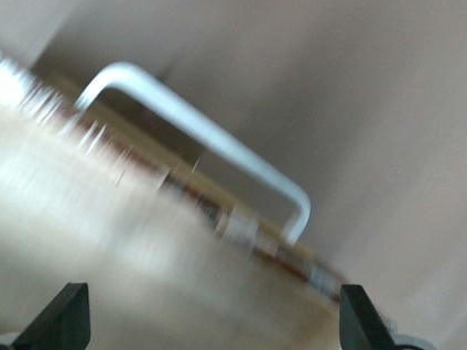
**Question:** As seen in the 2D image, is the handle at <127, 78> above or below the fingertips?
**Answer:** above

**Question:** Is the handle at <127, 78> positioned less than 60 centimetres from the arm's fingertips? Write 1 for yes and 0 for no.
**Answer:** 1

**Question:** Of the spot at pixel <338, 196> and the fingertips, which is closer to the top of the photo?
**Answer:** the spot at pixel <338, 196>

